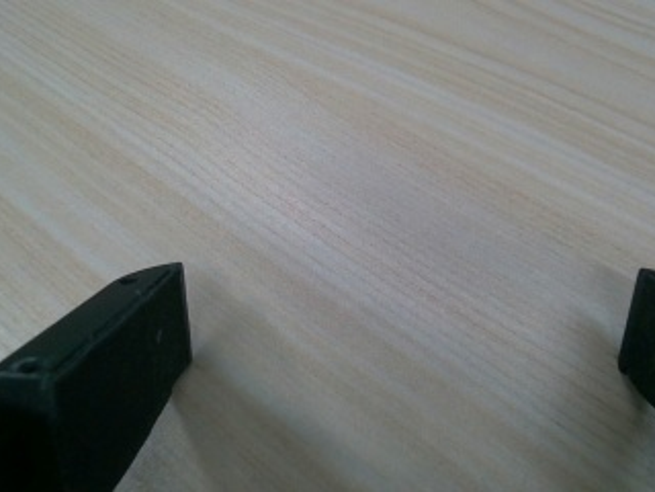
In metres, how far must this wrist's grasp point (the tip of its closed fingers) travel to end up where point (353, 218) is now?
0.017

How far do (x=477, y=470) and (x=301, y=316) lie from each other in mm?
48

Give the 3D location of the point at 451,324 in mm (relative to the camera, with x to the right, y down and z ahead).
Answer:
(28, 18, 99)

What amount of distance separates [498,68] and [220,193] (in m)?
0.092

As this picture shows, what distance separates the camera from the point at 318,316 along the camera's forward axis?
10.2cm

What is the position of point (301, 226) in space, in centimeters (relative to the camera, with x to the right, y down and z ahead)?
(-0.6, -0.5, 11.3)

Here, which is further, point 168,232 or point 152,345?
point 168,232

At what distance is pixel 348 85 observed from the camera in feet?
0.441

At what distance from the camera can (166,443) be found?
0.093 m

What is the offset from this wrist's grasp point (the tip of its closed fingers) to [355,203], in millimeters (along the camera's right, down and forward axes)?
(-10, -17, 4)

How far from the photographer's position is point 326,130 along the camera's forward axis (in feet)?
0.416

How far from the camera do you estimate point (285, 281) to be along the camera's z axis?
107 millimetres

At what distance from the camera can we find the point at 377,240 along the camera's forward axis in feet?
0.361

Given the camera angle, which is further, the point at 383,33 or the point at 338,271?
the point at 383,33

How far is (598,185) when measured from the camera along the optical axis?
0.113m

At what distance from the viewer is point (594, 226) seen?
4.25 inches

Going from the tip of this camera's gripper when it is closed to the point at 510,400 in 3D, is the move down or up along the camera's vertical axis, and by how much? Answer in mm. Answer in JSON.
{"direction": "down", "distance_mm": 26}

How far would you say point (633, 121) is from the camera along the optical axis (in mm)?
122

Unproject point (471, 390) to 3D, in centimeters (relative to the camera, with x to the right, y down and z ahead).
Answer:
(3.1, 3.1, 9.3)

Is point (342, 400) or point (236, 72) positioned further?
point (236, 72)

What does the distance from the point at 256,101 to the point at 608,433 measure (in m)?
0.122

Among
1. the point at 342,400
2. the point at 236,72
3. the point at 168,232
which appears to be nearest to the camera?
the point at 342,400

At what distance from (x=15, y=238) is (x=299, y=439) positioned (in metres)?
0.088

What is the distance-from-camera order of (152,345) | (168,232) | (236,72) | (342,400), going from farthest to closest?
(236,72)
(168,232)
(342,400)
(152,345)

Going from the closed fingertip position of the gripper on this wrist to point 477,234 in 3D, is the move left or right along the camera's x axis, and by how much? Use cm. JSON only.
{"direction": "right", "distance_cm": 2.1}

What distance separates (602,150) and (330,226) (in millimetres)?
79
